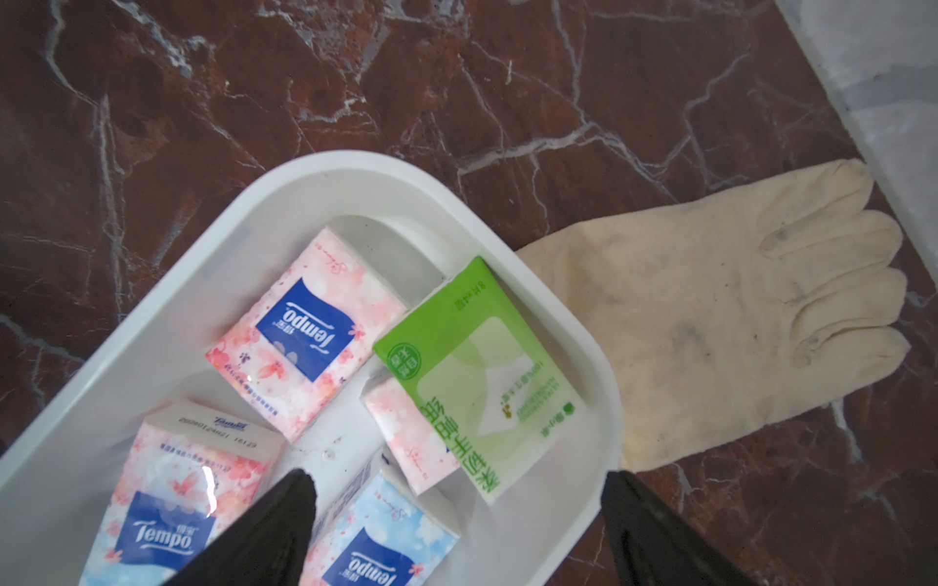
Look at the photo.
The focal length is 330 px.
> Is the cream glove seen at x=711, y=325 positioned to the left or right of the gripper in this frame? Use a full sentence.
The cream glove seen at x=711, y=325 lies to the gripper's right.
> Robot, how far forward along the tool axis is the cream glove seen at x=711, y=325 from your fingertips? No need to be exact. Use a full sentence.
The along-axis distance from the fingertips to the cream glove seen at x=711, y=325 works out to 4 inches.
